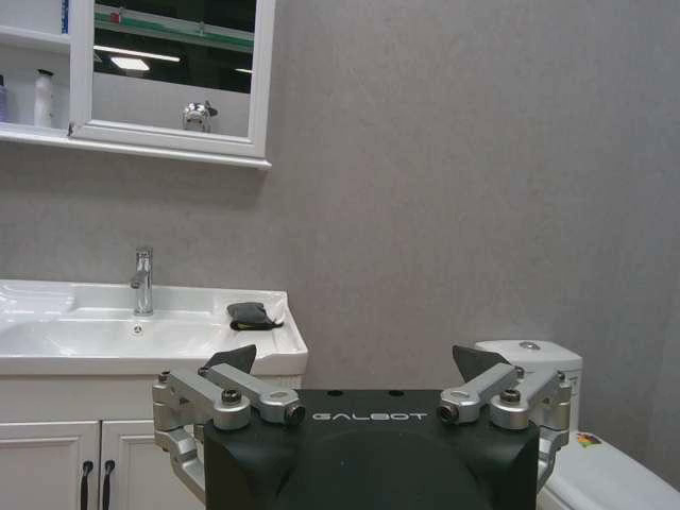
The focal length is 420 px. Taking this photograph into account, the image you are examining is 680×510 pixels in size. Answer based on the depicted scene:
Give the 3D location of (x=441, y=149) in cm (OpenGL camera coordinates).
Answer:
(30.7, 31.5, -120.0)

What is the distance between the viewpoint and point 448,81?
117.3 cm

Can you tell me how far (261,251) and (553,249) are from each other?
90.7 centimetres

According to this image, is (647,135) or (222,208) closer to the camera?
(222,208)

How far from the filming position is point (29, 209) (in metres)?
1.03

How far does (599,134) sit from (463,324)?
727 millimetres

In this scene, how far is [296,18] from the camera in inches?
42.31

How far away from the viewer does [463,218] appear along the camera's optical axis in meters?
1.24

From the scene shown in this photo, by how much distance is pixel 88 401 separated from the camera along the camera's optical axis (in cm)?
72.4

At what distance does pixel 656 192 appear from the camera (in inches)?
52.69

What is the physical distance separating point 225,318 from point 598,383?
4.130ft

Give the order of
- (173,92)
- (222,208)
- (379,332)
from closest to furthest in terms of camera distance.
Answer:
(173,92) → (222,208) → (379,332)

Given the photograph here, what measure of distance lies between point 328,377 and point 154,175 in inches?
29.33

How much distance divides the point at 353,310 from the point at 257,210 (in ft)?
1.31

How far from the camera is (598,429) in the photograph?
1.43m

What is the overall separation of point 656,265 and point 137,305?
1.62 m

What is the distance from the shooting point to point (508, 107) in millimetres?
1216

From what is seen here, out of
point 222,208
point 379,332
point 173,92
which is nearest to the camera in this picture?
point 173,92

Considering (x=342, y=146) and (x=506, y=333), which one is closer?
(x=342, y=146)

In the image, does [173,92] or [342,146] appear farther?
[342,146]

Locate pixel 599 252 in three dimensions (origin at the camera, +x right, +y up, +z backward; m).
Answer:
(0.860, 0.018, -1.339)

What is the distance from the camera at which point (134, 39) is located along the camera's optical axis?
0.97 metres

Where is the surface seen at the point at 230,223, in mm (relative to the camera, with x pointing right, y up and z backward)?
(-285, 93, -1129)
